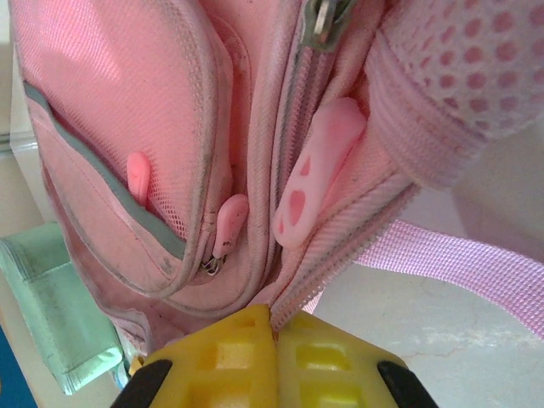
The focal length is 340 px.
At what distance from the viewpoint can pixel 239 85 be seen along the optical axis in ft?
0.36

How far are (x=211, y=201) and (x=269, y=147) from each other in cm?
3.7

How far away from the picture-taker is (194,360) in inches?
2.57

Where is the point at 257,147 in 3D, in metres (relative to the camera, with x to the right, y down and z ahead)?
(-0.004, -0.017, 0.098)

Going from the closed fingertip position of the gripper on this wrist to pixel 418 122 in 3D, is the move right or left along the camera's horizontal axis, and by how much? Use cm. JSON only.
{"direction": "right", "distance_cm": 2.7}

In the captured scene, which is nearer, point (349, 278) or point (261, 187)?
point (261, 187)

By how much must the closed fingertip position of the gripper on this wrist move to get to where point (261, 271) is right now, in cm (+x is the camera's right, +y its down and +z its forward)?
(-0.5, -0.8, 3.1)

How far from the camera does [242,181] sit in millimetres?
123

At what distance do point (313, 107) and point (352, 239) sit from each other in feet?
0.12

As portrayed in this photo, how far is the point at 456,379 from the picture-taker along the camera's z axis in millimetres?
143

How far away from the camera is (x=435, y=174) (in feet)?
0.21

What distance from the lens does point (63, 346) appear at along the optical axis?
0.50m

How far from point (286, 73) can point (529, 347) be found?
0.13 meters

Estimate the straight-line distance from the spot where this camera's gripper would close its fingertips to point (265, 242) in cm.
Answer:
3.1

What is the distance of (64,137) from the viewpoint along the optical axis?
0.636ft

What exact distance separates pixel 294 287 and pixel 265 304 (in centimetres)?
1.3

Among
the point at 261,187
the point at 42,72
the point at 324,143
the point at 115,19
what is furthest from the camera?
the point at 42,72

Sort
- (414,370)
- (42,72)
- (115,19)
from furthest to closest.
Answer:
(42,72) → (414,370) → (115,19)

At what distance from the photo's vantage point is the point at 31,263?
0.47 metres

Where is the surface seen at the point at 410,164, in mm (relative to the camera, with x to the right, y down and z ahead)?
(28, -8, 65)

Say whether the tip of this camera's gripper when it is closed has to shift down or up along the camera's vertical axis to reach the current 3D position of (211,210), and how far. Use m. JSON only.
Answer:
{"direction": "up", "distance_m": 0.031}

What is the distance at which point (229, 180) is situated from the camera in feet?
0.40

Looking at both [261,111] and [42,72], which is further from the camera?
[42,72]

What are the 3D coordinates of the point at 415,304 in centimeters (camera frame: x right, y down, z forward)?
(6.4, 4.4, 14.6)

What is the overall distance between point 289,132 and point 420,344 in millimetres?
120

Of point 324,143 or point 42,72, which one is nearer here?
point 324,143

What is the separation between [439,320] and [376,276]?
0.03 m
